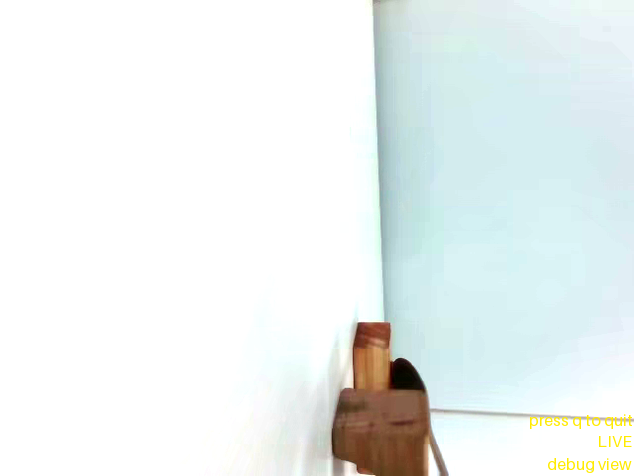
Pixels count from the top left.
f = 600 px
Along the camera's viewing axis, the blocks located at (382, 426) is 19.6 cm out.
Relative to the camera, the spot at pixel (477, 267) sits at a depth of 53.4 cm.
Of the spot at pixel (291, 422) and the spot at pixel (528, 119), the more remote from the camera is the spot at pixel (528, 119).
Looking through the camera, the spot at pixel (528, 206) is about 49.9 cm away.
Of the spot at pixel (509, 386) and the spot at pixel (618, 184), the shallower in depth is the spot at pixel (618, 184).
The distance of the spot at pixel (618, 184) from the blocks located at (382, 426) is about 37.1 cm.
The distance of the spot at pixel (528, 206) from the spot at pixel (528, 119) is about 7.4 cm.
